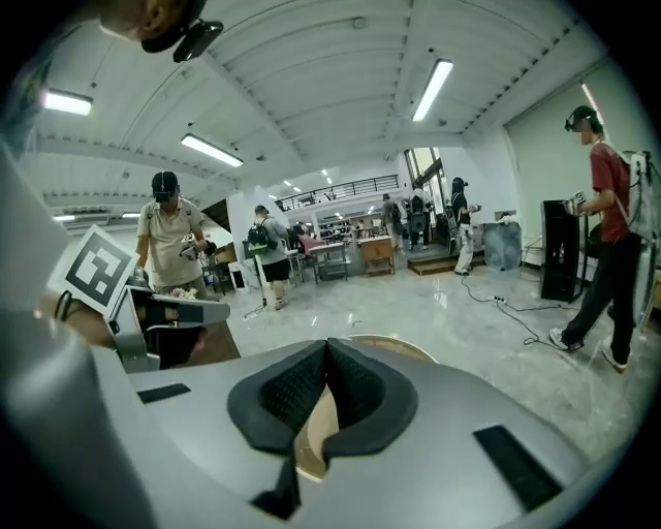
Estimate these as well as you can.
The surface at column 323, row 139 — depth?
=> About 257.8 cm.
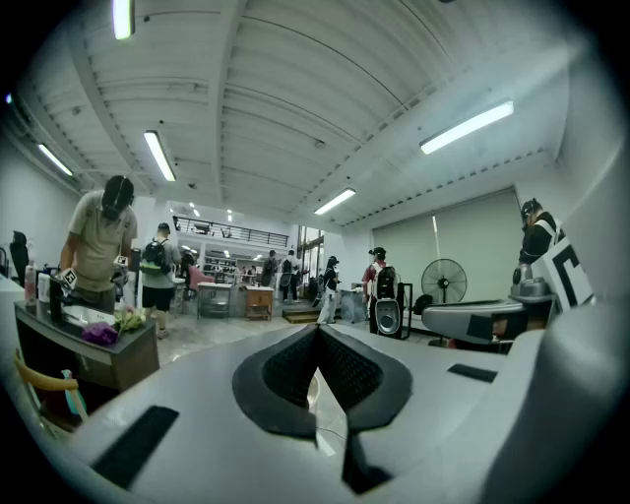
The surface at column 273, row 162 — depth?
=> About 218.0 cm.
